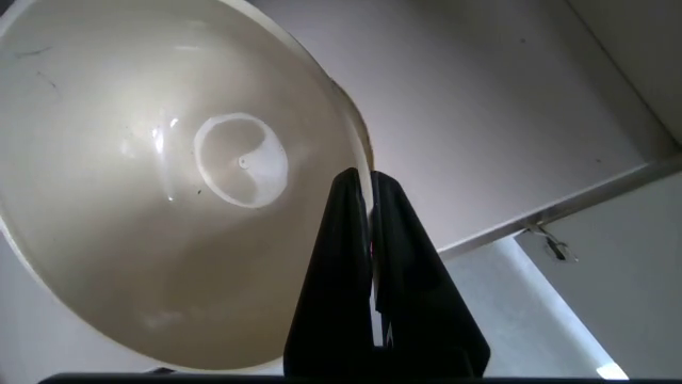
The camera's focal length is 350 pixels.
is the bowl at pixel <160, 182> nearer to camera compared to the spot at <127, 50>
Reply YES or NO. NO
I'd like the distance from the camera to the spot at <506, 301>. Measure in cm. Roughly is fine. approx. 53 cm
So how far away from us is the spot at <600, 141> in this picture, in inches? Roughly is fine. approx. 7 in
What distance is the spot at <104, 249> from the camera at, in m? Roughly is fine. approx. 0.16 m
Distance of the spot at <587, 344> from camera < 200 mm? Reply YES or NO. NO
